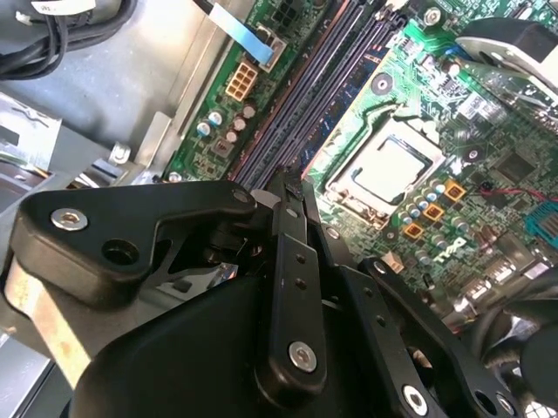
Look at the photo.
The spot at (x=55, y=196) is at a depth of 3 inches.
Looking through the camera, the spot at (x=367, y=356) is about 3 inches away.
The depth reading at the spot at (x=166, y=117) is 8 inches.
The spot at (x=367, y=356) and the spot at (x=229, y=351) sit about 1 inch from each other.
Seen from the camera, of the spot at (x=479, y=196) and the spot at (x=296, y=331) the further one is the spot at (x=479, y=196).
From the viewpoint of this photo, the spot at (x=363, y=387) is 3 inches away.
